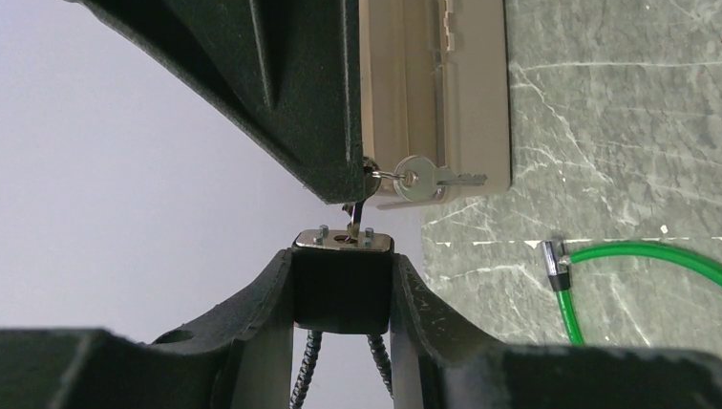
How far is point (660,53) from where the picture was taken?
363 millimetres.

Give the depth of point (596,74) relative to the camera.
423 millimetres.

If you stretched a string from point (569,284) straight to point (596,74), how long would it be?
227 millimetres.

